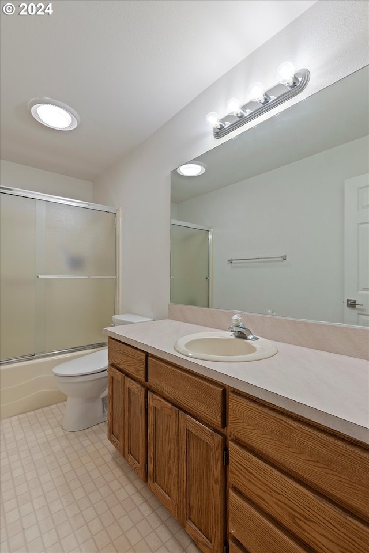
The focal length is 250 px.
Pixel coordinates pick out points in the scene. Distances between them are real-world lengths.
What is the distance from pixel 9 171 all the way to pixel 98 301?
1684 mm

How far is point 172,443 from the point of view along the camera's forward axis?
42.1 inches

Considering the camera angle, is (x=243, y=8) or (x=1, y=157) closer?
(x=243, y=8)

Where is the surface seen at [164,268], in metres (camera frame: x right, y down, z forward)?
(-0.16, -0.07, 2.04)

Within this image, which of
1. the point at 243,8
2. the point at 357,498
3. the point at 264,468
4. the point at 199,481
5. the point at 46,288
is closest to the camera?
the point at 357,498

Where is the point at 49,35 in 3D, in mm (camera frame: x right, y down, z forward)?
(-716, -1283, 1341)

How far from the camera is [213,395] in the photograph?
2.93ft

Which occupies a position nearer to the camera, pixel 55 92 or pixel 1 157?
pixel 55 92

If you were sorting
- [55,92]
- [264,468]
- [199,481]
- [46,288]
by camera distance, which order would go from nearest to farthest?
[264,468]
[199,481]
[55,92]
[46,288]

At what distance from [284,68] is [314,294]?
3.47ft

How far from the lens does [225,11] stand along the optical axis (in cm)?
122

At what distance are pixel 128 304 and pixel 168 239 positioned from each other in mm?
884

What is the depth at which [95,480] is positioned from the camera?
1.41m

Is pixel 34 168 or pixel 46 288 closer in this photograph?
pixel 46 288

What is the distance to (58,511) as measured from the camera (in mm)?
1224

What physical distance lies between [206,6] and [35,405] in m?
2.98

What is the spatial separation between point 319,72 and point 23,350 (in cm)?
287

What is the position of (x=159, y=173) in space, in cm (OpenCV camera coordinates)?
(-21, -86, 210)

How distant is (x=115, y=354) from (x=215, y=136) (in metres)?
1.49

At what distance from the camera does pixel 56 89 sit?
5.60 feet

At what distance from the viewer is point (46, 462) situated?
60.9 inches

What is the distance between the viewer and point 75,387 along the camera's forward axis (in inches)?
71.7

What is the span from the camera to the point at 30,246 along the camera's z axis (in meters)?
2.33
